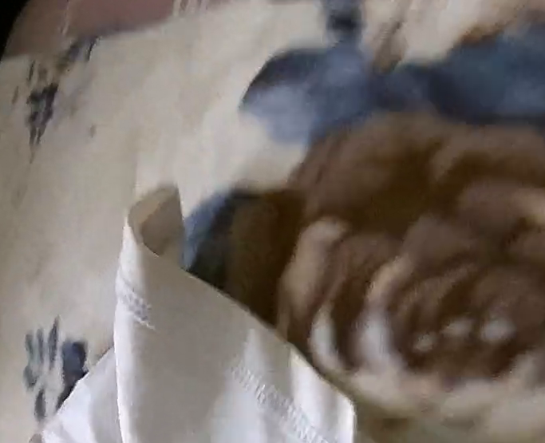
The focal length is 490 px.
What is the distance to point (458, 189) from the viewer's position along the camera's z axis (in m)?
0.106

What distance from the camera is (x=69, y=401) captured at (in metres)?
0.192

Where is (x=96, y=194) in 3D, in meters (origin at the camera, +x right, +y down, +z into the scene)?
(-0.077, -0.015, 0.208)

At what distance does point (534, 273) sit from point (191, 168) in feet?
0.382

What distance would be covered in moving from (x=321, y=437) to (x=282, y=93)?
0.098 m

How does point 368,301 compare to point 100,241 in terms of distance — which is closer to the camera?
point 368,301

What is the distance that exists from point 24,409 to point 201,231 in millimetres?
177

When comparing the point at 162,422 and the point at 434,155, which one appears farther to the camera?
the point at 162,422

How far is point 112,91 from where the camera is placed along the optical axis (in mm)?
216

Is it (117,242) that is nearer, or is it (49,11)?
(117,242)

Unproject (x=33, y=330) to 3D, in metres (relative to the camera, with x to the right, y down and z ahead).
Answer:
(-0.130, 0.050, 0.239)

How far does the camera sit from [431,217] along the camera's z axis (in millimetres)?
109

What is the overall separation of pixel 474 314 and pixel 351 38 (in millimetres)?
84

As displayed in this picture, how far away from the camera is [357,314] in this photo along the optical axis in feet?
0.384

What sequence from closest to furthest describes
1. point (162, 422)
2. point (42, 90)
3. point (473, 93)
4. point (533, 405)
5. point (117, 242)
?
1. point (533, 405)
2. point (473, 93)
3. point (162, 422)
4. point (117, 242)
5. point (42, 90)

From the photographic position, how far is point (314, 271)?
12.8 centimetres

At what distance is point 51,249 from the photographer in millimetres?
232

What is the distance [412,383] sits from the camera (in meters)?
0.104

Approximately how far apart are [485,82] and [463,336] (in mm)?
60

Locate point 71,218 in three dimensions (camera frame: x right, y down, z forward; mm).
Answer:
(-95, -6, 221)

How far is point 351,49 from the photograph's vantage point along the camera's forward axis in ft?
0.438

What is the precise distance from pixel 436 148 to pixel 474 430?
0.065m

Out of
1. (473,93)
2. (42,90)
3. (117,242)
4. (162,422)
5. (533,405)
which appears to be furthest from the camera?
(42,90)
